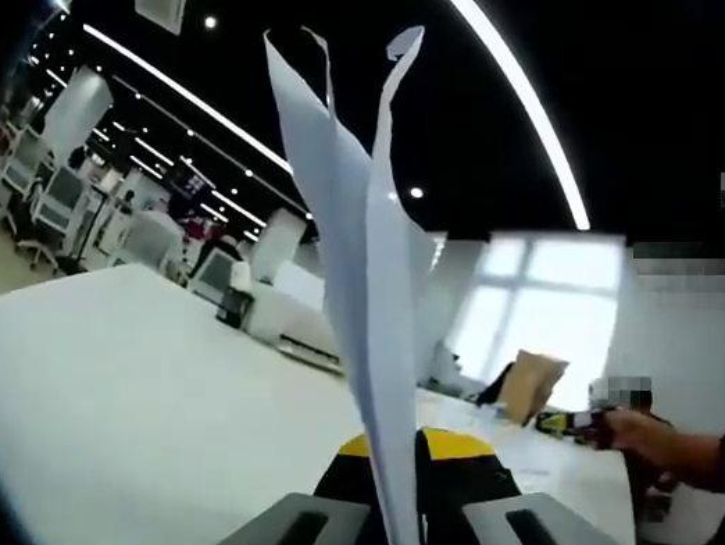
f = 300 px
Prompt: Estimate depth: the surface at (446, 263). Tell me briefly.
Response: Approximately 12.3 feet.

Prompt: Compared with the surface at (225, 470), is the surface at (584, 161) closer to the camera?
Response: no

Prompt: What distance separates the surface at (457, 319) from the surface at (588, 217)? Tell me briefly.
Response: I get 5.9 feet.

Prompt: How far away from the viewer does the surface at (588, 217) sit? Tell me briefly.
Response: It's 6.5 feet away.

